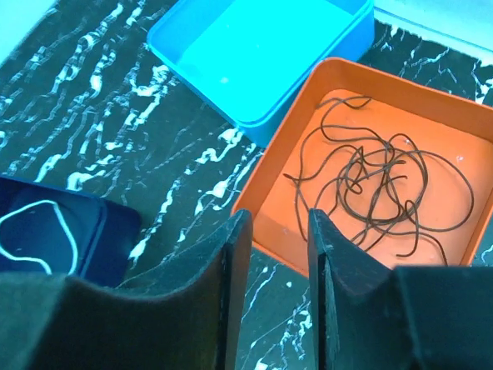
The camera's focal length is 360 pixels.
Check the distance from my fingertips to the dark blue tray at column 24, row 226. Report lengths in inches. 16.3 in
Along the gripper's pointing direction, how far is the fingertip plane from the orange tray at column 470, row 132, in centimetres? 15.7 cm
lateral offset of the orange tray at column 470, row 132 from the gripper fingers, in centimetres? 17.1 cm right
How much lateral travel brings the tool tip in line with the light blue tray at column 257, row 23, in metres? 0.034 m left
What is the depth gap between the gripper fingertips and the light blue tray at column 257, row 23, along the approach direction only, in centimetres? 33.8 cm
